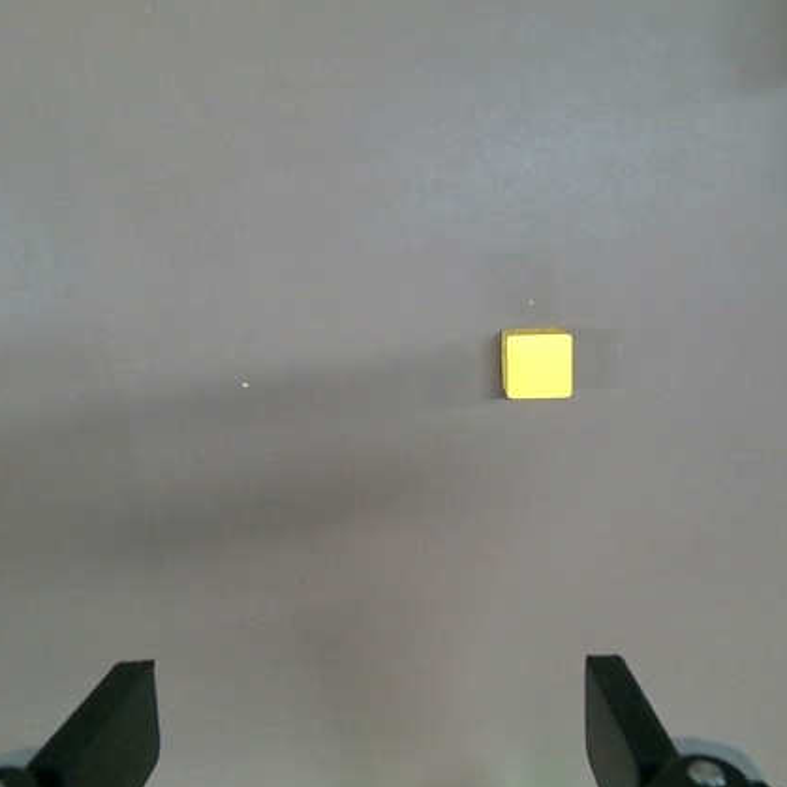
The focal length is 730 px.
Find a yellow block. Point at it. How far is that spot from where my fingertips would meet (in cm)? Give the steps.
Where the fingertips would meet: at (371, 671), depth ≈ 16.4 cm
Yellow block: at (538, 355), depth ≈ 54.7 cm
Forward = object depth - fingertip depth = 54.7 - 16.4 = 38.3 cm
Right of the fingertips ≈ 10.0 cm
Down from the fingertips ≈ -9.8 cm
Total distance = √(forward² + right² + down²) = √(38.3² + 10.0² + (-9.8)²) = 40.8 cm
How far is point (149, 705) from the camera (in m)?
0.148
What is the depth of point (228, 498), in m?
0.634
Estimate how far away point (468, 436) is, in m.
0.614
